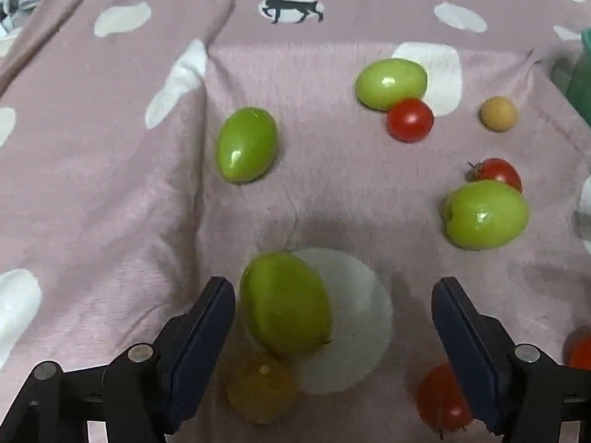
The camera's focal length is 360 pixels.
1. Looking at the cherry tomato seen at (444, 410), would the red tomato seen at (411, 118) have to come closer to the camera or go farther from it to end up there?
closer
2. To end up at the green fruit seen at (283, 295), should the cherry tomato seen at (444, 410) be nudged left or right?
left
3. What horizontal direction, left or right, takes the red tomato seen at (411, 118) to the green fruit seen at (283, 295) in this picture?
left
